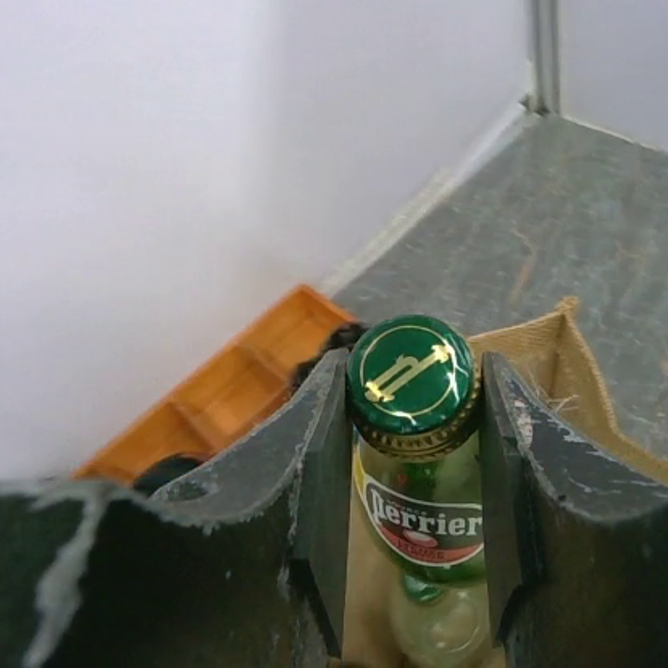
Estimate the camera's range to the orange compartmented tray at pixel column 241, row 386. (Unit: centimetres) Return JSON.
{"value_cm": 63.5}

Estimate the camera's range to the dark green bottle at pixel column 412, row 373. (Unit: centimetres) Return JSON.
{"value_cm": 12.1}

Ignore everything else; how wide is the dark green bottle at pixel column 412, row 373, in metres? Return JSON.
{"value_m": 0.017}

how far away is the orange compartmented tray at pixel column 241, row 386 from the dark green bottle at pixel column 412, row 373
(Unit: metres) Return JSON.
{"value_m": 0.553}

